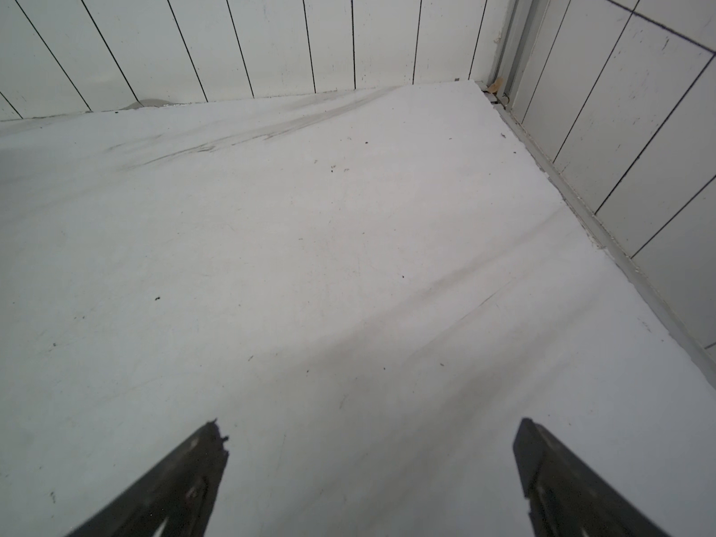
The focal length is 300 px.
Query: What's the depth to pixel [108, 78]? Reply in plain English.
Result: The camera is separated from pixel [108, 78] by 34.8 cm.
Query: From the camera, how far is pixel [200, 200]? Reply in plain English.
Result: From the viewpoint of this photo, pixel [200, 200] is 25.3 cm away.
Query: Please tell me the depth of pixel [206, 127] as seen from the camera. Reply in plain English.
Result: The range from the camera to pixel [206, 127] is 32.0 cm.
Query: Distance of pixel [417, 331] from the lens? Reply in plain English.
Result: The estimated depth of pixel [417, 331] from the camera is 17.9 cm.
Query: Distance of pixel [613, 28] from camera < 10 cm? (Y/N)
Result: N.
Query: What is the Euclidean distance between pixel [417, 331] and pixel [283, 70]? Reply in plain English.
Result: Straight-line distance, pixel [417, 331] to pixel [283, 70]: 33.6 cm.
